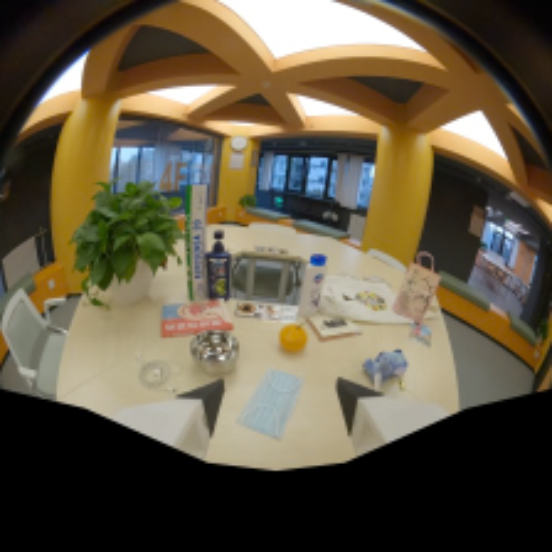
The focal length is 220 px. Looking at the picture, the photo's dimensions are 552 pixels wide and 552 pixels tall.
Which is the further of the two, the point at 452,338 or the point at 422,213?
the point at 422,213

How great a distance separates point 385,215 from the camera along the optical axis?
2535 millimetres

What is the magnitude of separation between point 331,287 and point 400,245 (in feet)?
7.319

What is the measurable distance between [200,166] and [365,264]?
13.115 feet

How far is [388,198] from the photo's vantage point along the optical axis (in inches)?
95.83

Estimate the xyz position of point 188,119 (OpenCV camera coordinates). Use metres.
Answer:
(-1.427, -2.578, 2.560)

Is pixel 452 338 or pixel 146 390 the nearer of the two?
pixel 146 390

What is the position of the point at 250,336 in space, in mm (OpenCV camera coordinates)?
(-71, 162, 573)

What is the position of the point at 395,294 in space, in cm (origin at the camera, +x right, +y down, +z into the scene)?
(56.9, 8.1, 91.5)

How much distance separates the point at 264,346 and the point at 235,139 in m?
4.825

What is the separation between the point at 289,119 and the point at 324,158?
217.0cm

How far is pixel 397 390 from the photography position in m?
0.421

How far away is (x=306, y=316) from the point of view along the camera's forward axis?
68.7 centimetres

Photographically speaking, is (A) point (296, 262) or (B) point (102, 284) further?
(A) point (296, 262)

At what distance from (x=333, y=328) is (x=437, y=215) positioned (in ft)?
12.387

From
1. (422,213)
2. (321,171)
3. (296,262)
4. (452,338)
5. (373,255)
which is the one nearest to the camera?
(296,262)

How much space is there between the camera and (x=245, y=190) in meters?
4.717

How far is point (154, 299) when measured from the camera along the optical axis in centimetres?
65.5

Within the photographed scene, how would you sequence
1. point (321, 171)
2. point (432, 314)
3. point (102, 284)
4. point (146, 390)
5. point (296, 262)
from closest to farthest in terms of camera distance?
point (146, 390) < point (102, 284) < point (432, 314) < point (296, 262) < point (321, 171)

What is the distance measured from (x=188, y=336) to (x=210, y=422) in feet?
1.586

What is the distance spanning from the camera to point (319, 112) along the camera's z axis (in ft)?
9.054

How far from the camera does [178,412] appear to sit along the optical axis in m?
0.074

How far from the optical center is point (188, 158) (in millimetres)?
3391
